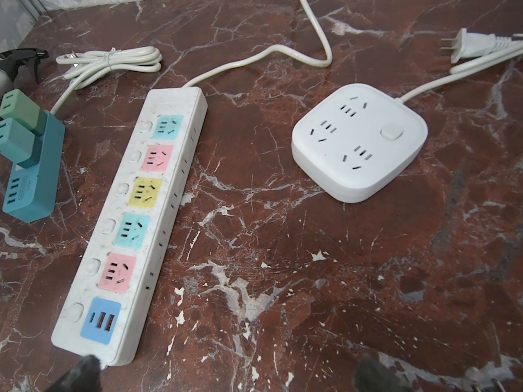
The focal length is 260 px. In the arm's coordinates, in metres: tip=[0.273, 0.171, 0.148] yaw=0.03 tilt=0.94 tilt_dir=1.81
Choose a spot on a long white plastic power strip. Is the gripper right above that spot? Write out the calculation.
Long white plastic power strip: pixel (99, 326)
Spot straight below the gripper: (268, 358)
Error right in the picture ≈ -0.150 m
Error up in the picture ≈ 0.027 m
Picture right, in the arm's axes = (cos(yaw), sin(yaw)) = (cos(0.03), sin(0.03)) = (1.000, 0.030)
Picture up, in the arm's axes = (-sin(yaw), cos(yaw)) = (-0.030, 1.000)
Move = error right × picture right + error up × picture up = -0.150 × (1.000, 0.030) + 0.027 × (-0.030, 1.000) = (-0.151, 0.022) m
New position = tip + move = (0.273, 0.171) + (-0.151, 0.022) = (0.122, 0.193) m
Distance to move = √((-0.151)² + 0.022²) = 0.153 m
Lined up (within 0.02 m)? 0.153 ≥ 0.02, so no
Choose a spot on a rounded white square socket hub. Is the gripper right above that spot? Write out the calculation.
Rounded white square socket hub: pixel (359, 137)
Spot straight below the gripper: (268, 358)
Error right in the picture ≈ 0.103 m
Error up in the picture ≈ 0.173 m
Picture right, in the arm's axes = (cos(yaw), sin(yaw)) = (cos(0.03), sin(0.03)) = (1.000, 0.030)
Picture up, in the arm's axes = (-sin(yaw), cos(yaw)) = (-0.030, 1.000)
Move = error right × picture right + error up × picture up = 0.103 × (1.000, 0.030) + 0.173 × (-0.030, 1.000) = (0.098, 0.176) m
New position = tip + move = (0.273, 0.171) + (0.098, 0.176) = (0.371, 0.347) m
Distance to move = √(0.098² + 0.176²) = 0.201 m
Lined up (within 0.02 m)? 0.201 ≥ 0.02, so no
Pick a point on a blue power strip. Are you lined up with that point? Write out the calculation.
Blue power strip: pixel (28, 203)
Spot straight below the gripper: (268, 358)
Error right in the picture ≈ -0.283 m
Error up in the picture ≈ 0.167 m
Picture right, in the arm's axes = (cos(yaw), sin(yaw)) = (cos(0.03), sin(0.03)) = (1.000, 0.030)
Picture up, in the arm's axes = (-sin(yaw), cos(yaw)) = (-0.030, 1.000)
Move = error right × picture right + error up × picture up = -0.283 × (1.000, 0.030) + 0.167 × (-0.030, 1.000) = (-0.288, 0.159) m
New position = tip + move = (0.273, 0.171) + (-0.288, 0.159) = (-0.015, 0.330) m
Distance to move = √((-0.288)² + 0.159²) = 0.329 m
Lined up (within 0.02 m)? 0.329 ≥ 0.02, so no
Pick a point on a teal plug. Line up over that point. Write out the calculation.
Teal plug: pixel (16, 141)
Spot straight below the gripper: (268, 358)
Error right in the picture ≈ -0.287 m
Error up in the picture ≈ 0.232 m
Picture right, in the arm's axes = (cos(yaw), sin(yaw)) = (cos(0.03), sin(0.03)) = (1.000, 0.030)
Picture up, in the arm's axes = (-sin(yaw), cos(yaw)) = (-0.030, 1.000)
Move = error right × picture right + error up × picture up = -0.287 × (1.000, 0.030) + 0.232 × (-0.030, 1.000) = (-0.294, 0.223) m
New position = tip + move = (0.273, 0.171) + (-0.294, 0.223) = (-0.021, 0.394) m
Distance to move = √((-0.294)² + 0.223²) = 0.369 m
Lined up to begin with (within 0.02 m)? 0.369 ≥ 0.02, so no
